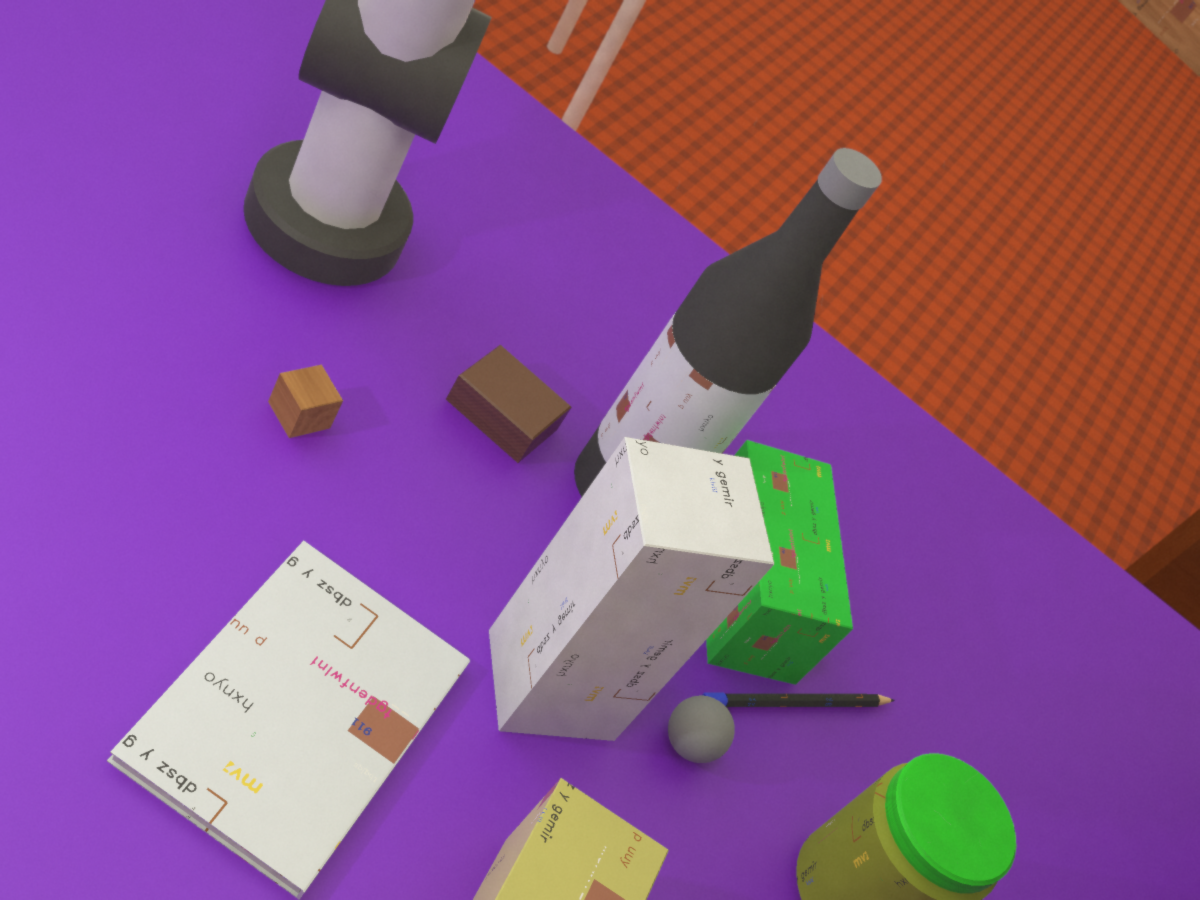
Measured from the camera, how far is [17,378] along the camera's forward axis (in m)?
0.878

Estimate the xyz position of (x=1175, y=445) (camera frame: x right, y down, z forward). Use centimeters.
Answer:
(105.9, -0.8, 278.3)

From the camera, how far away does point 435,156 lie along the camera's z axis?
115.7 cm

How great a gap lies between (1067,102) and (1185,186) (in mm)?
329

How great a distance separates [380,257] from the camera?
102.1 cm

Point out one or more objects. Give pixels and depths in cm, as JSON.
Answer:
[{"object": "ball", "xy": [701, 729], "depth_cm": 88.6}, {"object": "bottle", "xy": [735, 329], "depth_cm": 87.1}]

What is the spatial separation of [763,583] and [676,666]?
0.374ft

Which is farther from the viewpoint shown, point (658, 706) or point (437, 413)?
point (437, 413)

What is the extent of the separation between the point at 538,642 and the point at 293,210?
35.9 centimetres

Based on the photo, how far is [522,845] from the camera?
0.749 m

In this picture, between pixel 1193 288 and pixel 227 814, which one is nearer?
pixel 227 814

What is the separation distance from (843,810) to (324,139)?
1.723 feet

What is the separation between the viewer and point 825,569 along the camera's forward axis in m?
0.955

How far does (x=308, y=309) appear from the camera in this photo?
100.6 centimetres

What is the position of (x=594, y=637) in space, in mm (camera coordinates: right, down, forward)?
(-3, 99, 797)

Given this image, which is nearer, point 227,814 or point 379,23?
point 227,814

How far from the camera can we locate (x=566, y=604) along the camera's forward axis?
31.80 inches

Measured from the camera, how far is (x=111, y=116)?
103.9 centimetres
